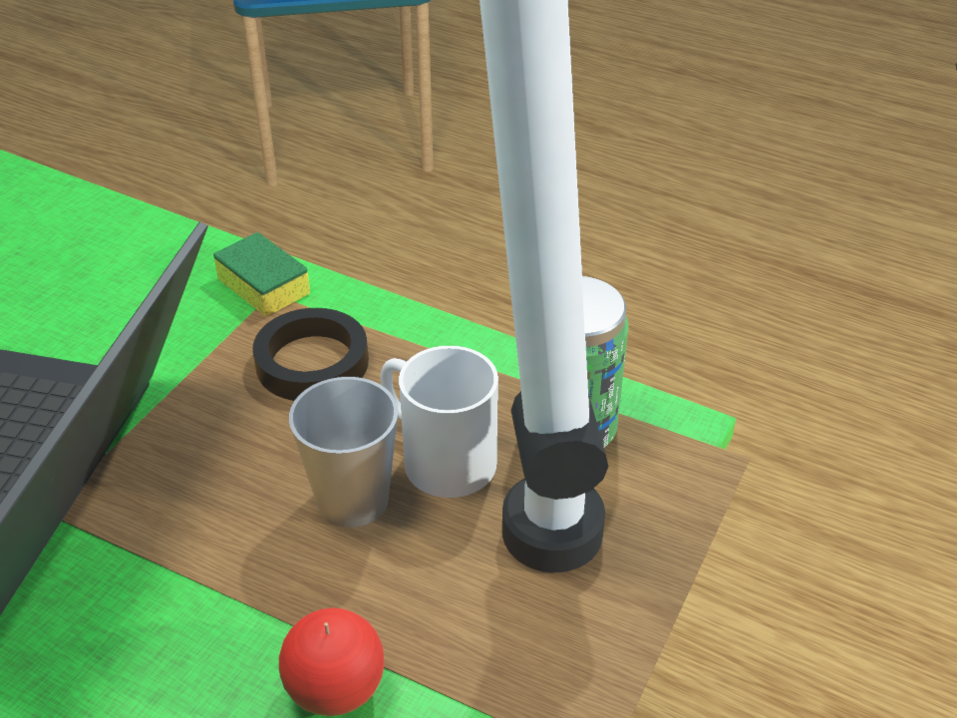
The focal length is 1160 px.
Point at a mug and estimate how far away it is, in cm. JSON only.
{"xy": [447, 437], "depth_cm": 91.5}
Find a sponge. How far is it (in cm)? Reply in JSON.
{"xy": [262, 273], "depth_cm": 113.5}
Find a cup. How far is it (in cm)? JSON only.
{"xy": [347, 425], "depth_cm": 94.9}
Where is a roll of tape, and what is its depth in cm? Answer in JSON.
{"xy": [304, 328], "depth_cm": 110.7}
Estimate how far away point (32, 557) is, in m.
0.898
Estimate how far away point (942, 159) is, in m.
2.889
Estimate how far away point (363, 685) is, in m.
0.782
